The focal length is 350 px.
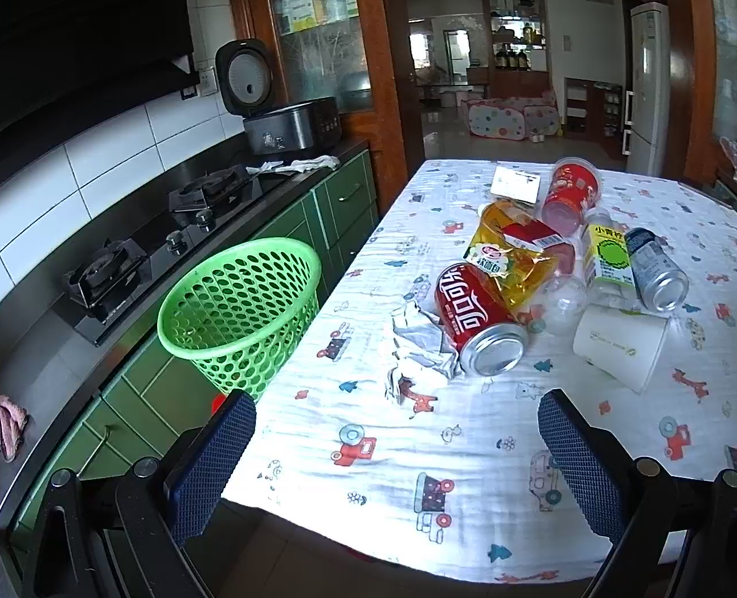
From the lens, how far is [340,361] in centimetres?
36.3

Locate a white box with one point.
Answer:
(517, 182)

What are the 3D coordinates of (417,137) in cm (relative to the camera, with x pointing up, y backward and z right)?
(67.4, -134.8, 19.4)

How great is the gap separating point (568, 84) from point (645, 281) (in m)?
4.444

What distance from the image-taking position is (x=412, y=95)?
1231mm

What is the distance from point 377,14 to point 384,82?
0.867 feet

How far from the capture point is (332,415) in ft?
1.011

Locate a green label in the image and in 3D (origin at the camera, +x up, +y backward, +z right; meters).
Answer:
(611, 259), at (0.043, -0.323, 0.269)

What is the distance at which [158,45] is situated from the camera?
74.5 centimetres

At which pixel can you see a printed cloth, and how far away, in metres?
(383,473), 0.255 metres

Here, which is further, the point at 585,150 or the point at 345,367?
the point at 585,150

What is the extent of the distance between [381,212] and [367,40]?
70.0 cm

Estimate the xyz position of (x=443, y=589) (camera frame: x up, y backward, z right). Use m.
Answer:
(-0.767, -0.674, 0.178)

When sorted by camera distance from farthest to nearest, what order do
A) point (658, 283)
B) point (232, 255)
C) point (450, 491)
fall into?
point (232, 255), point (658, 283), point (450, 491)

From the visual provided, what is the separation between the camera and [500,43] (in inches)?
146.51

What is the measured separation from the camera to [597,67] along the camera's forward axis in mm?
2866

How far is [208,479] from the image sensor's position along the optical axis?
0.074 metres

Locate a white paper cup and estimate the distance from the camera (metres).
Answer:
(619, 347), 0.239 metres

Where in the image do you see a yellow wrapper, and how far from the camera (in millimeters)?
[508,262], 327 millimeters

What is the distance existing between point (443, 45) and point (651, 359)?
5.537m

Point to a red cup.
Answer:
[571,191]

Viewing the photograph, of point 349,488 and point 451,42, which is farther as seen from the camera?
point 451,42

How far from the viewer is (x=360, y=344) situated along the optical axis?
375 millimetres
